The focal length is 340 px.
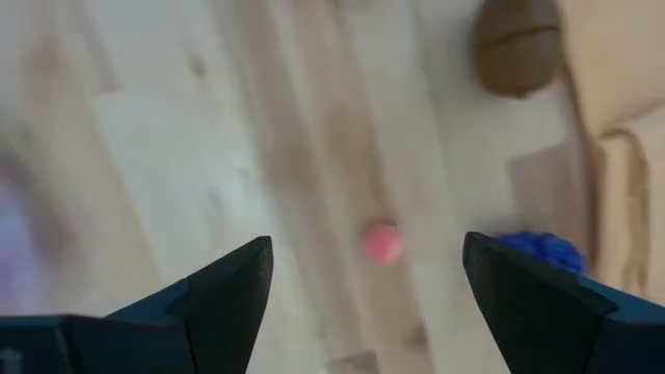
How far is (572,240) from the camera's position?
0.256m

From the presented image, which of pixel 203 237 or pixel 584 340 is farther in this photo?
pixel 203 237

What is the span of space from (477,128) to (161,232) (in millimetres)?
233

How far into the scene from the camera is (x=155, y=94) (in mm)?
218

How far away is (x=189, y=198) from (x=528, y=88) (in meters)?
0.226

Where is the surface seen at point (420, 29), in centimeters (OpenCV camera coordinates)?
(5.6, -10.7, 22.2)

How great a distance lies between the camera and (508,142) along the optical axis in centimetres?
23.9

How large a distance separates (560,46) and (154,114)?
250 millimetres

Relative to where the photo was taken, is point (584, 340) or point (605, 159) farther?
point (605, 159)

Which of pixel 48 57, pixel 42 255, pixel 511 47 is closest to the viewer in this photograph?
pixel 511 47

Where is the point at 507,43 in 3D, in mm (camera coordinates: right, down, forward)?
(96, -83, 187)

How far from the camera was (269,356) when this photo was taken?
256mm

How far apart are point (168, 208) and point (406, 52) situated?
0.635 ft

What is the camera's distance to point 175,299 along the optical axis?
0.213 feet

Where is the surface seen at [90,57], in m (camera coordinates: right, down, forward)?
(-0.156, -0.085, 0.212)

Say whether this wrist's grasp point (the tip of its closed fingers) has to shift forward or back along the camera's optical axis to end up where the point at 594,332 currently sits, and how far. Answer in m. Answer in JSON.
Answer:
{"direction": "back", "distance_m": 0.052}

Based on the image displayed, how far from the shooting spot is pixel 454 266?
25.3 cm

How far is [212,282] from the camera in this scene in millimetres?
73

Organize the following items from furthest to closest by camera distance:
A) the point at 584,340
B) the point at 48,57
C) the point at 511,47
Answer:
1. the point at 48,57
2. the point at 511,47
3. the point at 584,340

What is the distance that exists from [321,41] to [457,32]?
3.59 inches

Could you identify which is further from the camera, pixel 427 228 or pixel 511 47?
pixel 427 228

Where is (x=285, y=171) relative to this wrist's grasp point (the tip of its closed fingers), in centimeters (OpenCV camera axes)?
(-4.5, -3.2, 12.3)

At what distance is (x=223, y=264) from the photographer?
0.082 metres

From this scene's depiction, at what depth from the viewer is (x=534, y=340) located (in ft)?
0.240

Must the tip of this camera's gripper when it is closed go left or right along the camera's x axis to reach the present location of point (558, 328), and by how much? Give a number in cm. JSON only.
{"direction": "right", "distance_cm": 3.4}

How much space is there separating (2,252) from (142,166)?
0.115 metres

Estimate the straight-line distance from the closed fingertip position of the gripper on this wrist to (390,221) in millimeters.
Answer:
137
